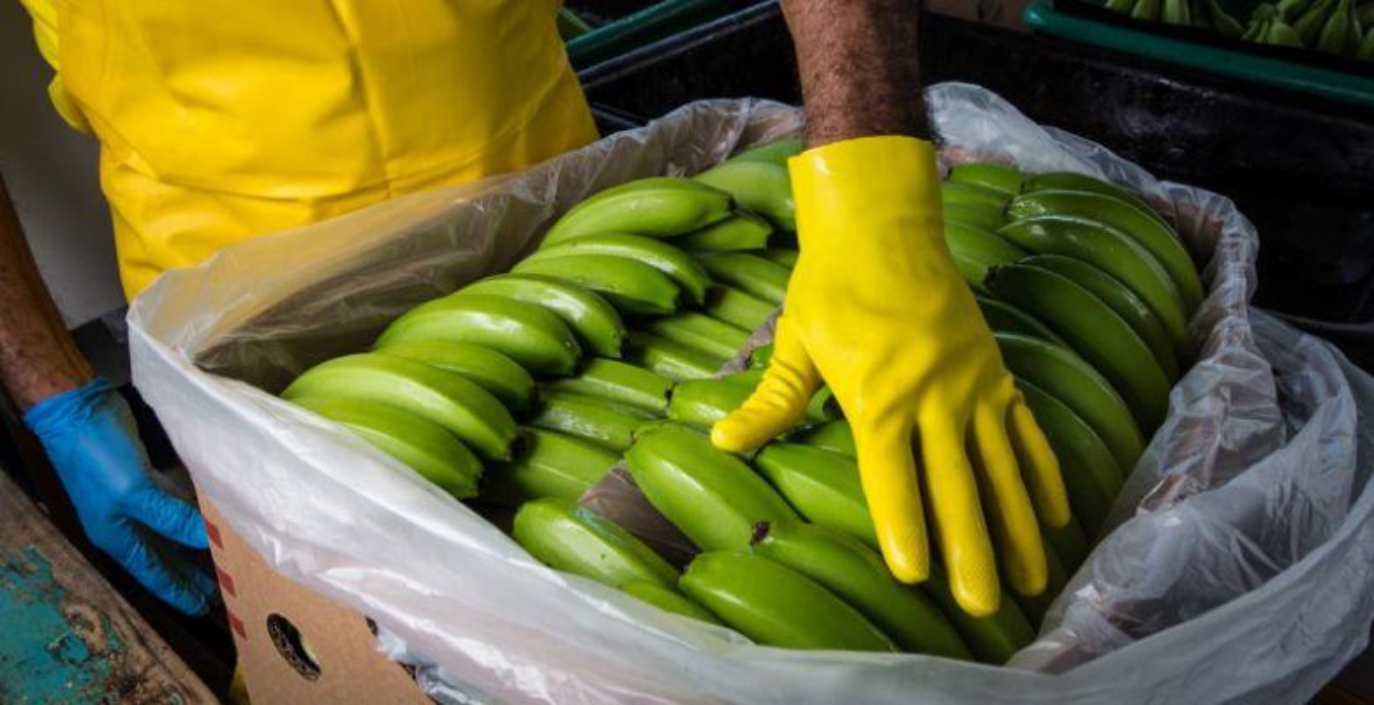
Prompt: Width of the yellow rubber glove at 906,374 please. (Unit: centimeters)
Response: 15.3cm

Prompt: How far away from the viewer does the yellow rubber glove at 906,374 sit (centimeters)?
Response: 75.6cm

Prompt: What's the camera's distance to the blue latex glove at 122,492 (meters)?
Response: 1.113m

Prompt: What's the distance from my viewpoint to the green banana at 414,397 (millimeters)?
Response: 836mm

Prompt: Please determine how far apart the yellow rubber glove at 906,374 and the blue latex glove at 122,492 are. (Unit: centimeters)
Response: 65.6cm

